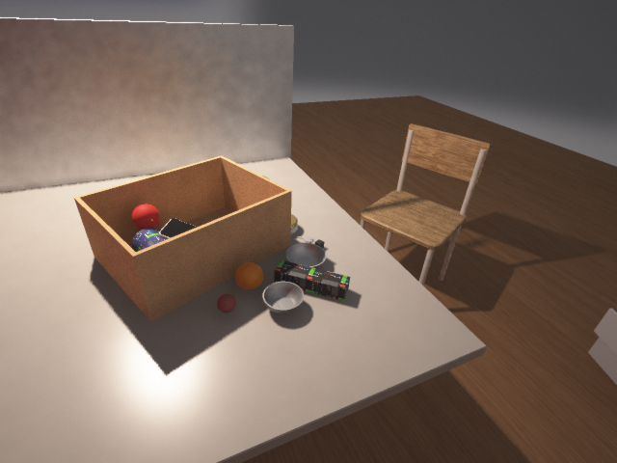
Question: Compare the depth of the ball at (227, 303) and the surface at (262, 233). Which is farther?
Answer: the surface at (262, 233)

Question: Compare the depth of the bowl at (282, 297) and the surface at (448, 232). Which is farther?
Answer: the surface at (448, 232)

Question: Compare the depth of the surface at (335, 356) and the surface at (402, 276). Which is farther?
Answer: the surface at (402, 276)

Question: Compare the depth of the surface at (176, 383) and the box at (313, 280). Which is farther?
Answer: the box at (313, 280)

